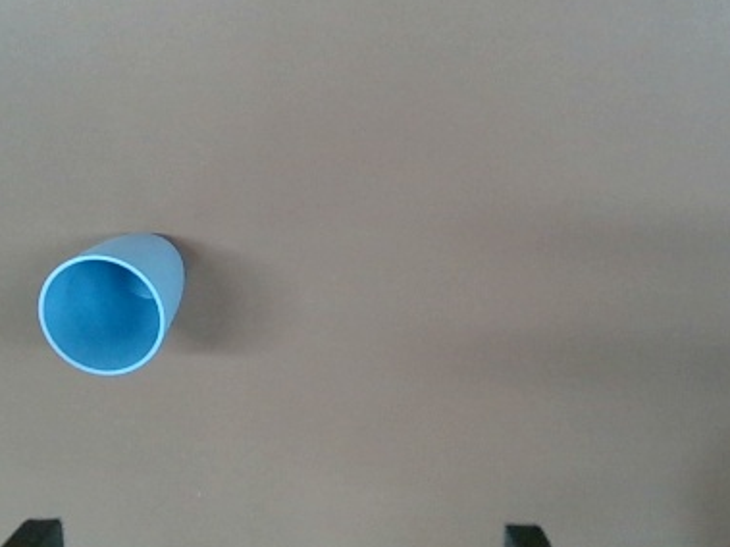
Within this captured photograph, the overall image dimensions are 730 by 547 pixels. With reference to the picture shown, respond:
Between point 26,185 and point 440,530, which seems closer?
point 26,185

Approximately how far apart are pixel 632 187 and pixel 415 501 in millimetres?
297

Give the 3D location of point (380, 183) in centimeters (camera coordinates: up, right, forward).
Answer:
(6.3, 1.1, 53.0)

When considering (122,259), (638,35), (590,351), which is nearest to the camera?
(122,259)

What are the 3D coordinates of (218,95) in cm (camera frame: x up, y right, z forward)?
(12.3, -10.1, 51.2)

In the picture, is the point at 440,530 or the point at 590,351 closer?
the point at 590,351

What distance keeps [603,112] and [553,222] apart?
0.083 meters

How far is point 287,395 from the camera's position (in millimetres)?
580

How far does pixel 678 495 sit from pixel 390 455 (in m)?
0.235

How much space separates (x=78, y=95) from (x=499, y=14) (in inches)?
11.58

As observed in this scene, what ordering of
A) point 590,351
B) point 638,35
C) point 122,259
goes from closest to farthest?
point 122,259, point 638,35, point 590,351

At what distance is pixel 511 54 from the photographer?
0.504 meters

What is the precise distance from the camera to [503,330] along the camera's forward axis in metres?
0.563

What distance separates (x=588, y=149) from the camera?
0.523 meters

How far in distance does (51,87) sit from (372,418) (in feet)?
1.115

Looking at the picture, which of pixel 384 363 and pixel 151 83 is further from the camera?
pixel 384 363

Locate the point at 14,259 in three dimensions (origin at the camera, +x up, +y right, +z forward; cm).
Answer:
(1.1, -26.2, 54.7)

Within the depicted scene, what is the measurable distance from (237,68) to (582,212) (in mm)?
262

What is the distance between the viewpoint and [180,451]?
59.5 centimetres

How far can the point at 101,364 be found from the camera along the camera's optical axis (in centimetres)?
46.2

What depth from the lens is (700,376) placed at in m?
0.574

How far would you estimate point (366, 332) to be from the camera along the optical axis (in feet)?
1.850

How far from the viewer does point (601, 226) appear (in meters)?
0.540
